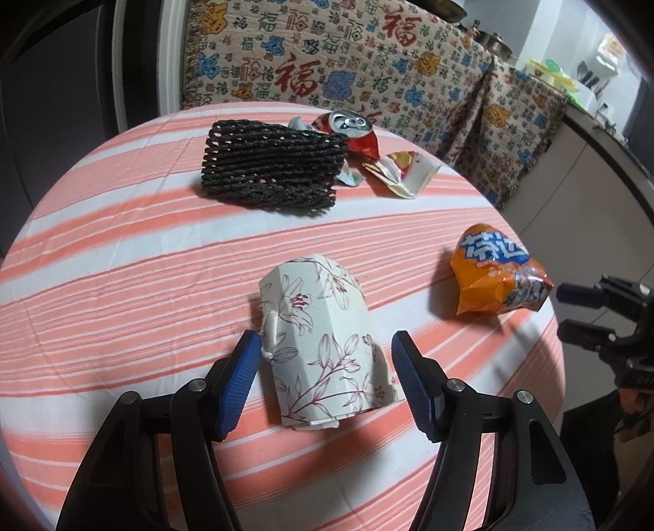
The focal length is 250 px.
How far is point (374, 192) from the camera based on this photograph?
28.5cm

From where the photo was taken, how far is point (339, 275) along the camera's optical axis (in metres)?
0.132

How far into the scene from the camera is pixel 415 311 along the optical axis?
0.192m

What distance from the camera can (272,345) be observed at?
0.114 m

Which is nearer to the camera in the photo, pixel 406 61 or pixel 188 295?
pixel 188 295

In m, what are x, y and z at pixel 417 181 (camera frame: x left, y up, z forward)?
(-0.115, 0.112, 0.291)

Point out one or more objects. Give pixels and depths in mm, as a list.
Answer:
- floral paper box (323, 339): 107 mm

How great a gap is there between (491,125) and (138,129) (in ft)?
3.541

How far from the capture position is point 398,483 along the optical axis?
0.358 ft

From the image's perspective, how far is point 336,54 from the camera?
51.9 cm

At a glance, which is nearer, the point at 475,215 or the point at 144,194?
the point at 144,194

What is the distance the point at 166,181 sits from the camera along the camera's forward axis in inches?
8.49

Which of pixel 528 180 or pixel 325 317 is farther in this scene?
pixel 528 180

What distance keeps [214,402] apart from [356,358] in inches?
2.48

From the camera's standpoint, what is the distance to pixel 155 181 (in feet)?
0.698

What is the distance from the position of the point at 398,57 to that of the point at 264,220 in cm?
75.7

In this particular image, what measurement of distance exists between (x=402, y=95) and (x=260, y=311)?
869 millimetres

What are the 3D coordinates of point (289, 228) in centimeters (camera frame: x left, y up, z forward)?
(3.1, 3.7, 21.4)
